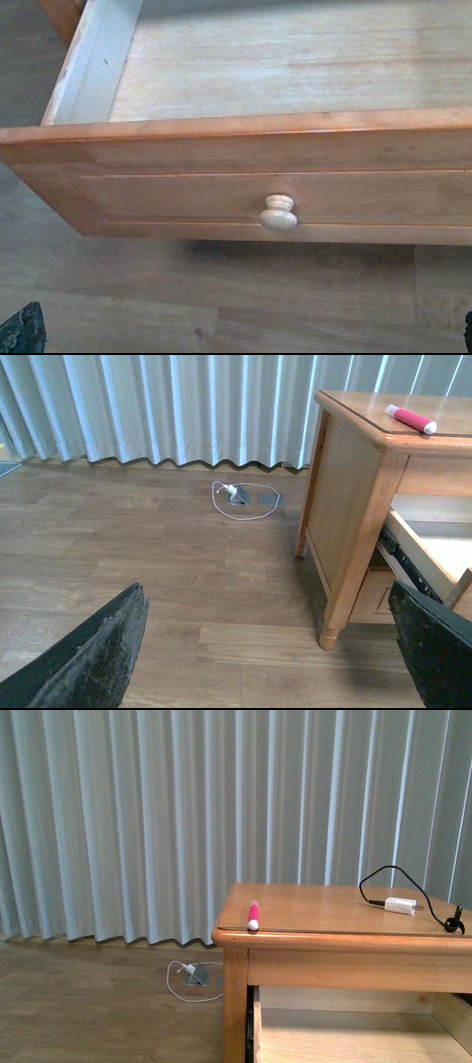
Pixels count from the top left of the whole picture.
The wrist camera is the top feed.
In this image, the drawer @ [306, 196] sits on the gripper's right.
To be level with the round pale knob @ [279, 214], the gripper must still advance 20.2 cm.
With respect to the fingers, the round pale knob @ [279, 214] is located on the right.
